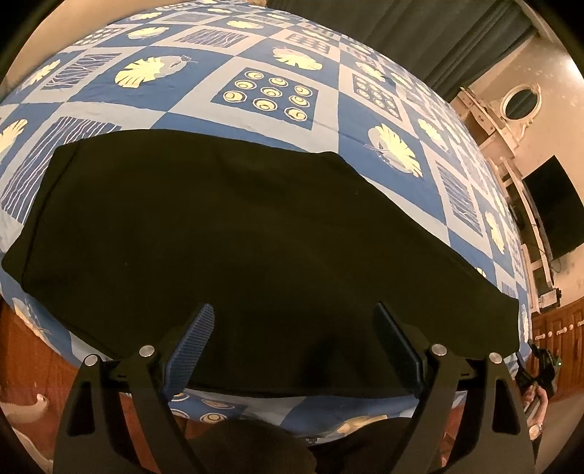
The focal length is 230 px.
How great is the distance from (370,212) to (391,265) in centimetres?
5.6

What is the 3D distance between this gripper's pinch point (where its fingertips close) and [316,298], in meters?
0.02

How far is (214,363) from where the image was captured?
0.11 m

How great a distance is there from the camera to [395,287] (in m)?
0.18

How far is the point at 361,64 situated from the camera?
1.897 ft

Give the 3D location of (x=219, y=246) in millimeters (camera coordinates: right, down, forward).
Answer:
(-48, 1, 144)

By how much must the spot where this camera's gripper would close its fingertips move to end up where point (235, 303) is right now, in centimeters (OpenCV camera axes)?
(-3.5, 0.2, 0.3)

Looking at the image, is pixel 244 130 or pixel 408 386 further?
pixel 244 130

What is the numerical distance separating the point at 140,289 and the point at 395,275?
0.668ft

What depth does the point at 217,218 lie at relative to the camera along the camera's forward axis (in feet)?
0.50

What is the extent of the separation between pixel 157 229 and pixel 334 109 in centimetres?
33.4

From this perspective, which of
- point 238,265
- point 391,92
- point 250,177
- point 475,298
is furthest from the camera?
point 391,92

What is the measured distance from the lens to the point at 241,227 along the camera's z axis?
6.08 inches

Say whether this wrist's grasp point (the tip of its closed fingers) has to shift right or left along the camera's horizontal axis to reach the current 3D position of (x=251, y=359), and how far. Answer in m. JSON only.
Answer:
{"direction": "left", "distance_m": 0.025}

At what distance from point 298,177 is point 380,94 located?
501 millimetres

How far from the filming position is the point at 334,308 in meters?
0.15

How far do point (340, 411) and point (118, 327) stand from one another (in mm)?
193

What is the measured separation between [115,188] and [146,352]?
5.55 inches

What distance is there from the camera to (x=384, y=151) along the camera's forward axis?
32.4cm

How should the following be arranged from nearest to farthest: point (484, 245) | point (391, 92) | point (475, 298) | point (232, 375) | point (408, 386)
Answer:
point (408, 386) → point (232, 375) → point (475, 298) → point (484, 245) → point (391, 92)

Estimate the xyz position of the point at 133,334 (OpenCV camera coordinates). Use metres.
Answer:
(-0.098, 0.056, 0.104)

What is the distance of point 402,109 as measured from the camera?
0.49 metres

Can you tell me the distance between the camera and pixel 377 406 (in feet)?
0.52

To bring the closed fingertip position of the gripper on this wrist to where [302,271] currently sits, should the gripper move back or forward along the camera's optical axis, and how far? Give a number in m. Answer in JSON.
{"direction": "forward", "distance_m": 0.022}

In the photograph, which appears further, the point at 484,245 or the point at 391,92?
the point at 391,92

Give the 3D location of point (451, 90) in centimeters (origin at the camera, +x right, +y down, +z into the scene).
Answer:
(211.7, -205.0, 185.5)

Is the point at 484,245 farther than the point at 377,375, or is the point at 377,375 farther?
the point at 484,245
